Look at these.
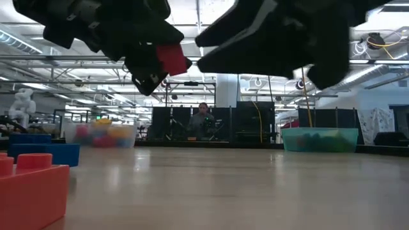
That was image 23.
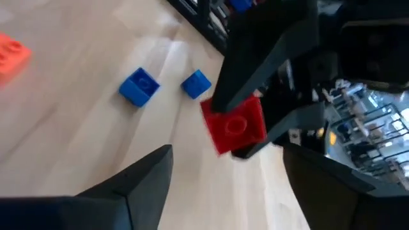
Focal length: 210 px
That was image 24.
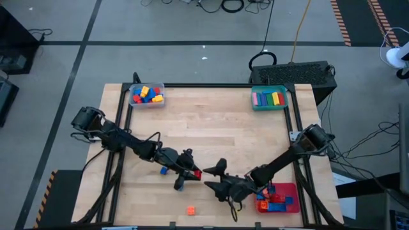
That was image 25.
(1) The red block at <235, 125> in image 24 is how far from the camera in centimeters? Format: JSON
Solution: {"result_cm": 12.1}
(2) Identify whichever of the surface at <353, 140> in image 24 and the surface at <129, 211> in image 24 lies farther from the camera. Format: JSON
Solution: {"result": "surface at <353, 140> in image 24"}
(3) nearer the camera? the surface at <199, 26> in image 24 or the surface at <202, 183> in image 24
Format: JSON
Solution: {"result": "surface at <202, 183> in image 24"}
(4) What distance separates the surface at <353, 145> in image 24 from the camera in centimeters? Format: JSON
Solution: {"result_cm": 377.6}
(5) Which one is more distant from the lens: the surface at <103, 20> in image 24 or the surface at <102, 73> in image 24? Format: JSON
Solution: {"result": "surface at <103, 20> in image 24"}
